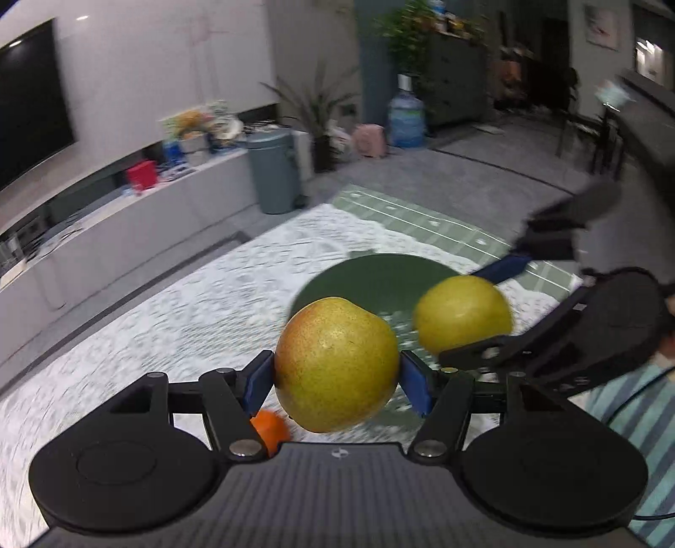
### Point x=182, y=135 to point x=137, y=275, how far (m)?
roughly 0.757 m

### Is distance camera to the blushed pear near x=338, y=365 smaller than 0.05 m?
No

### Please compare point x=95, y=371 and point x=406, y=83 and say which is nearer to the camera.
Point x=95, y=371 is nearer.

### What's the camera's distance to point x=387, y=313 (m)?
The camera is 0.377 m from point x=387, y=313.

